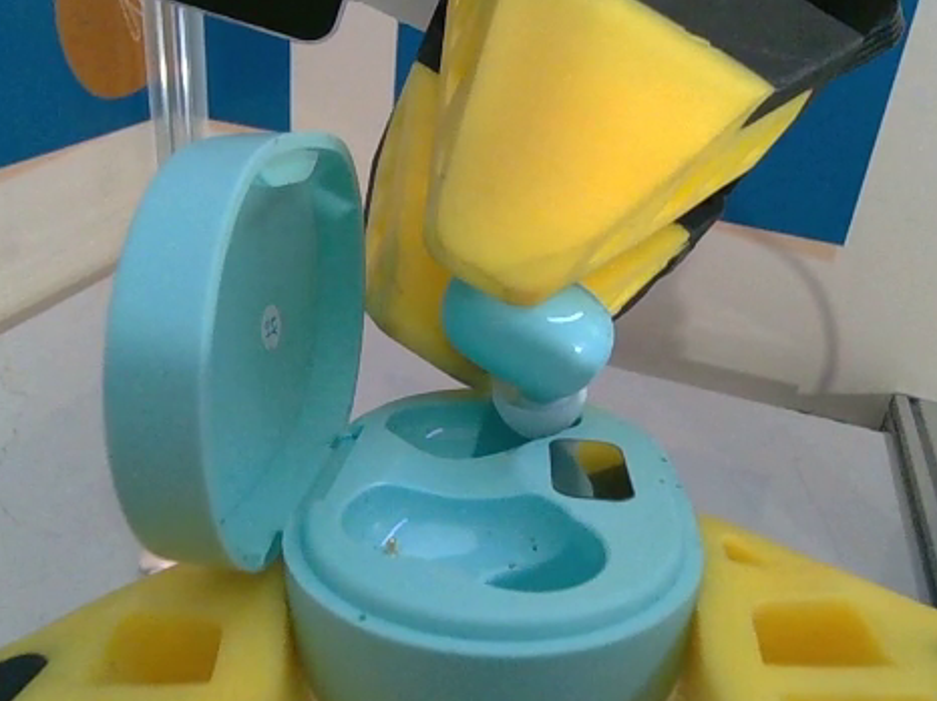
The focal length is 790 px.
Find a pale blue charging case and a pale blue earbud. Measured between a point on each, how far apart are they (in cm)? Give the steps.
Pale blue charging case: pixel (483, 595), depth ≈ 6.2 cm
Pale blue earbud: pixel (527, 354), depth ≈ 8.5 cm
Offset in the image plane ≈ 1.7 cm
Depth offset = 8.5 - 6.2 = 2.3 cm
Total distance = sqrt(offset in the image plane^2 + depth offset^2) = sqrt(1.7^2 + 2.3^2) = 2.9 cm
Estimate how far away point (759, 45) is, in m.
0.095
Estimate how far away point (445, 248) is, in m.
0.086
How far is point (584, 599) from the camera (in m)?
0.062
